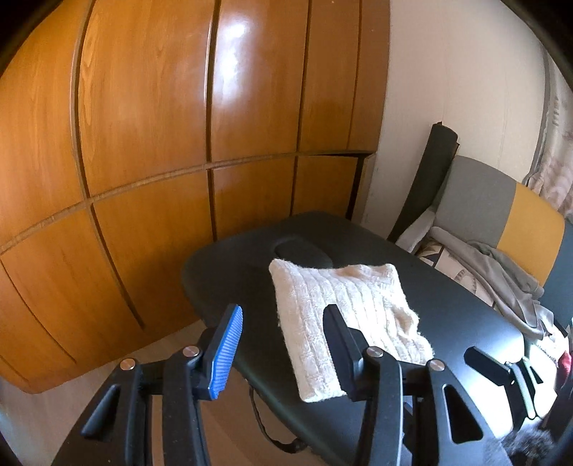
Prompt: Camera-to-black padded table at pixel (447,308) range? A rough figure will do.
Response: 17 inches

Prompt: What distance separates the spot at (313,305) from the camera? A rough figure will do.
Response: 12 inches

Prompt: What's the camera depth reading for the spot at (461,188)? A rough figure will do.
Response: 31 inches

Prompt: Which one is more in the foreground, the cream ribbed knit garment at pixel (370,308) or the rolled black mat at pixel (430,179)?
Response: The cream ribbed knit garment

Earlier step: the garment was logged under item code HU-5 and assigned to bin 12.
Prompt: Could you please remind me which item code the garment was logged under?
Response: The garment was logged under item code HU-5.

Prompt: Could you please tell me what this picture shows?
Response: A cream piece of fabric lies on a black padded surface beside a curved wood-panelled wall, with black and blue gripper fingers in the foreground.

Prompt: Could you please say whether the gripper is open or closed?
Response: The gripper is open.

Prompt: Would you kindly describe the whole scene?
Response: A curved wall of glossy brown wood panels fills the left side, and a black padded surface with a cream cloth item on it is in the middle. On the right are a grey, yellow and blue cushioned backrest, some grey fabric and a pale curtain. Black gripper parts with blue tips reach in from the bottom.

